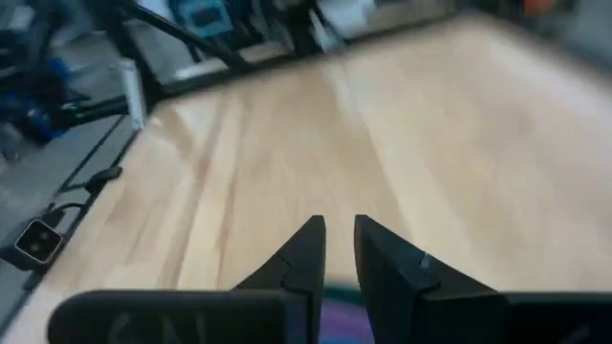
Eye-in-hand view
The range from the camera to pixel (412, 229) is 28.2 cm.
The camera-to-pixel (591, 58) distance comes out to 40.3 cm.
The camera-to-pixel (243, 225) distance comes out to 34.1 cm.
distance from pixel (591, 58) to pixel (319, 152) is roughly 37.6 cm
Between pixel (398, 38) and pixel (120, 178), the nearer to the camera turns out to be pixel (120, 178).
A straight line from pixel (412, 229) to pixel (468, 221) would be 4.8 cm long.
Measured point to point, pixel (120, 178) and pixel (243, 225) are 27.8 cm apart.
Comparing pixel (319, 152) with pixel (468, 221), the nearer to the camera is pixel (468, 221).
